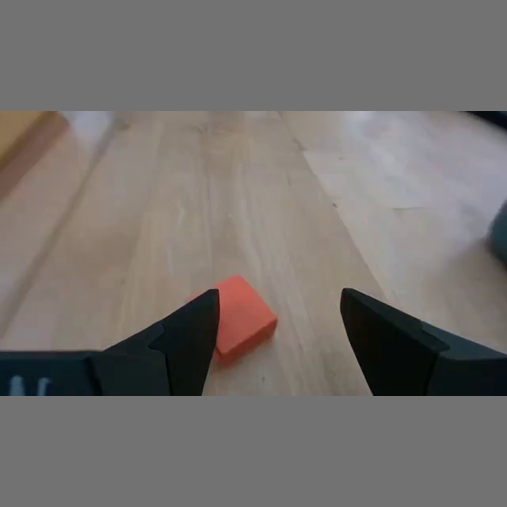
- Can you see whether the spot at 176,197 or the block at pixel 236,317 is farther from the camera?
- the spot at 176,197
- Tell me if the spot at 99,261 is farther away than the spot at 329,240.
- no
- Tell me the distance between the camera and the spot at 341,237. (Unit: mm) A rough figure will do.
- 175 millimeters
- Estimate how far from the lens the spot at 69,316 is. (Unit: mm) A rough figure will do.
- 122 millimeters
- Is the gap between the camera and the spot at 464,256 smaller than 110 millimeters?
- no
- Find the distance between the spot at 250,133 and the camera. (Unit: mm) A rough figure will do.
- 286 millimeters
